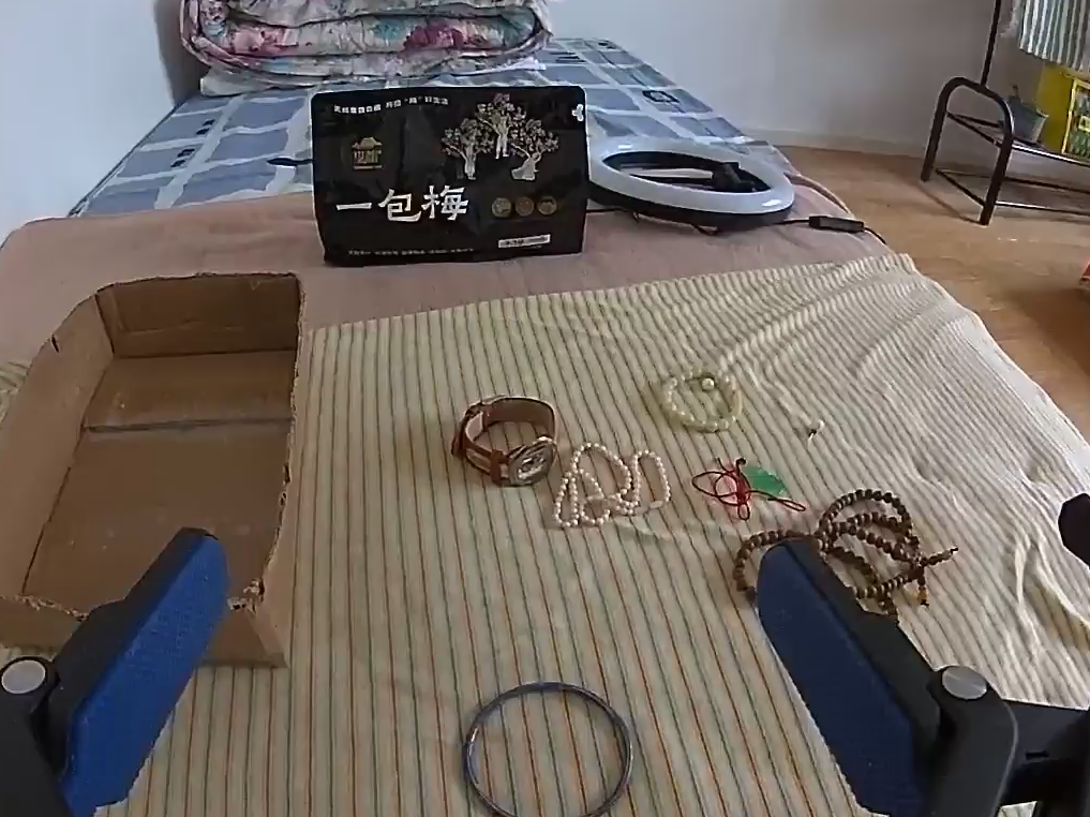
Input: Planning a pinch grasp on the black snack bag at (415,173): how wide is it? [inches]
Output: I'd estimate 5.9 in.
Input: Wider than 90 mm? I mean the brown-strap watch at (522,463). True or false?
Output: false
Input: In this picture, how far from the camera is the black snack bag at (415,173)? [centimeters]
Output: About 54.6 cm from the camera.
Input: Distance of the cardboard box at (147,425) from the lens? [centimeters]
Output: It's about 38.8 cm away.
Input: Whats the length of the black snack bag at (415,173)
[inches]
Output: 9.3 in.
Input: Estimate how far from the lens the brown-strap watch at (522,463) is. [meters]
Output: The camera is 0.362 m from the brown-strap watch at (522,463).
